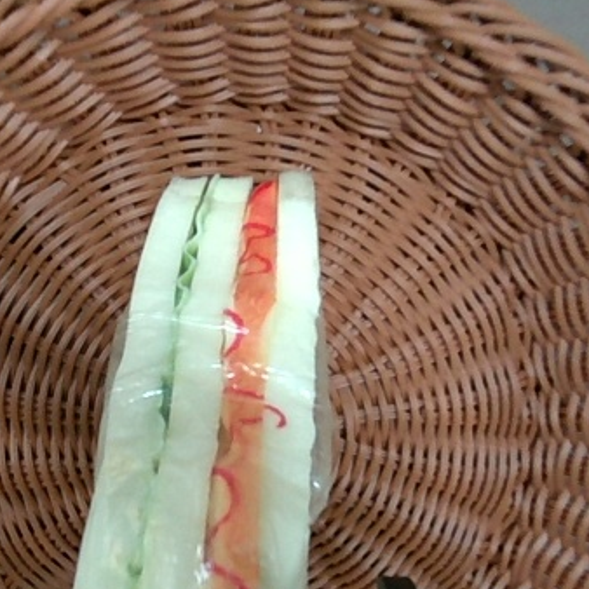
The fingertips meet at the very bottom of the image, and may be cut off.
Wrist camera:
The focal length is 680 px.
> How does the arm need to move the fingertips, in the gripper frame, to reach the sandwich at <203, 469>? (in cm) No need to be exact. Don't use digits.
Right by one centimetre; up by three centimetres; back by one centimetre.
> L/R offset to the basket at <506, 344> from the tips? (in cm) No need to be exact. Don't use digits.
Right by eleven centimetres.
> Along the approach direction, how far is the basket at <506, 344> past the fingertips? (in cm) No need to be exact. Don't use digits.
Eight centimetres.
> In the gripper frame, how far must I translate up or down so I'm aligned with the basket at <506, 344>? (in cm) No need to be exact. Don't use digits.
Up by five centimetres.
